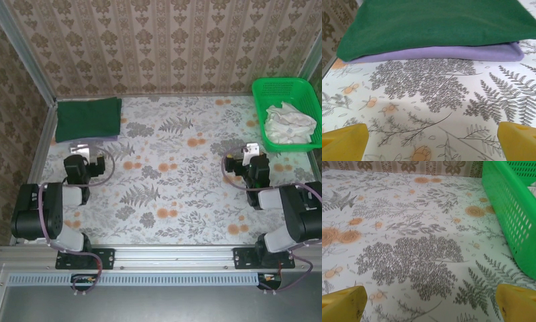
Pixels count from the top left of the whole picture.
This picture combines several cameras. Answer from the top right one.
Query: sideways and vertical correction to aim the gripper at the big dark green soft t-shirt at column 429, row 23, in centimetres? No need to be exact.
Result: 0 left and 6 up
Query: How far forward, along the gripper's axis, is the pale purple folded t-shirt at column 455, row 52 from the tips of the jaws, in centimetres? No need to be exact. Leave out the unit.
Result: 11
Query: What's the end-effector-frame vertical offset between the gripper's line and the pale purple folded t-shirt at column 455, row 52, in centimetres? No need to be exact.
Result: 3 up
Query: what's the forward distance to the big dark green soft t-shirt at column 429, row 23 from the fingertips along the tool axis
Use centimetres. No need to be exact. Leave out the unit.
Result: 12
Query: Horizontally speaking, is the pale purple folded t-shirt at column 455, row 52 right of the tool tip? Return a boolean.
Result: true
